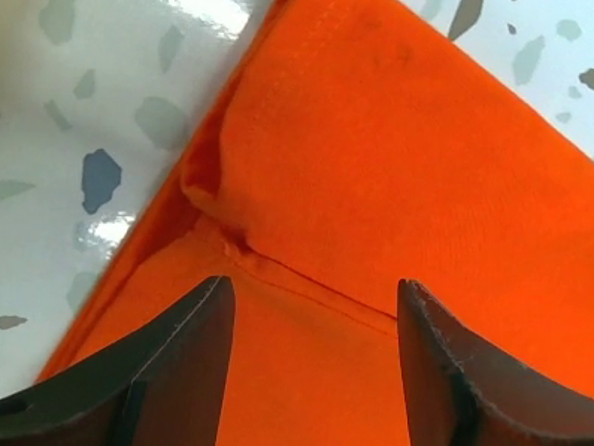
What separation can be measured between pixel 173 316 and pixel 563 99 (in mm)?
207

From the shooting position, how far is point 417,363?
11.0cm

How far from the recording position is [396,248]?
0.237 m

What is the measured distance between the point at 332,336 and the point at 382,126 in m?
0.089

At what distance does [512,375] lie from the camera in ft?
0.278

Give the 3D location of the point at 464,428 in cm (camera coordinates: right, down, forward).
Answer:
(2.1, 2.5, 7.1)

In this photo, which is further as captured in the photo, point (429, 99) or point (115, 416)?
point (429, 99)

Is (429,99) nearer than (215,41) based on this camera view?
No

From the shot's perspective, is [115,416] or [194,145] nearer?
[115,416]

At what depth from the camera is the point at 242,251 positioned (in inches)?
8.20

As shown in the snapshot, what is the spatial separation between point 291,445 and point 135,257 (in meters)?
0.112

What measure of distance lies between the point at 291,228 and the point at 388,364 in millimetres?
84

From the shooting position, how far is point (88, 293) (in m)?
0.208

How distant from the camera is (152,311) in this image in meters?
0.210

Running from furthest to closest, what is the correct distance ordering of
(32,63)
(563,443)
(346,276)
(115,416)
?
1. (346,276)
2. (32,63)
3. (115,416)
4. (563,443)

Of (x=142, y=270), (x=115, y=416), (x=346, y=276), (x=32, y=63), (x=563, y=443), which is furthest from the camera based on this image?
(x=346, y=276)

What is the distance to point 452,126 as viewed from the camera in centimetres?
22.4

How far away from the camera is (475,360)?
9.1 cm

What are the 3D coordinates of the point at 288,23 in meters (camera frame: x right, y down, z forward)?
(-0.003, -0.064, 0.183)

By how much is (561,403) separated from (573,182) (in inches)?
8.13

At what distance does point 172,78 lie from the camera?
19.2cm

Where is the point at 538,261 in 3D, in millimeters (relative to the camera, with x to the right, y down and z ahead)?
(112, 18, 263)
